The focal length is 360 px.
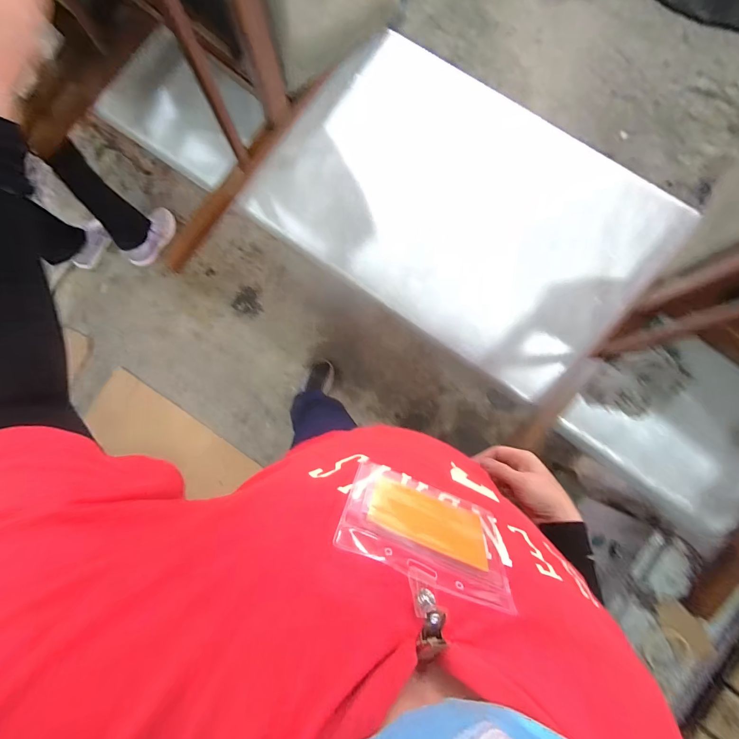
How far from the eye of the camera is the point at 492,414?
1402 millimetres

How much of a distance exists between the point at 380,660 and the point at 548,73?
7.070 ft

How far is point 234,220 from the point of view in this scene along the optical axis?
142.8 centimetres

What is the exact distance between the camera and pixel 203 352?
1.487 metres

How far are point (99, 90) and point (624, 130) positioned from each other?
180.3cm

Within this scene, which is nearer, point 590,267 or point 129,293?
point 590,267

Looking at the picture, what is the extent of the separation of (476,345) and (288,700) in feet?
2.245

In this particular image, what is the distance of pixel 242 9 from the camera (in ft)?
1.792

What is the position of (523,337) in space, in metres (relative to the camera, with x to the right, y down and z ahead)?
(0.311, -0.064, 0.735)

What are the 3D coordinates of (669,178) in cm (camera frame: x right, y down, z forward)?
(119.4, -75.8, 144.6)

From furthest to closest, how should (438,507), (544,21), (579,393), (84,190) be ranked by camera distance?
(544,21) > (84,190) > (579,393) > (438,507)

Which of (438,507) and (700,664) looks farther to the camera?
(700,664)

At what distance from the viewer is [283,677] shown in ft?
0.490

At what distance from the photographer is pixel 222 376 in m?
1.448

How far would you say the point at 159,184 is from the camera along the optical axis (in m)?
1.505

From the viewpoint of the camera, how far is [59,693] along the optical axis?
13.0cm

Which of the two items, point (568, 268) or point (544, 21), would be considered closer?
point (568, 268)

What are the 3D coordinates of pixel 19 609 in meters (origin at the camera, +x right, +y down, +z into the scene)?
(-0.146, 0.100, 0.152)

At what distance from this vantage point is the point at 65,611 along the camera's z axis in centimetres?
15.5

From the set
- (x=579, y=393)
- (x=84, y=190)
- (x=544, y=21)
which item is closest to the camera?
(x=579, y=393)

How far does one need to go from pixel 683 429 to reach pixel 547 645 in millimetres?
713

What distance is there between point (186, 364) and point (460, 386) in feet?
3.624

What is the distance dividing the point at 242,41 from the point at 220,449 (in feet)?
3.672
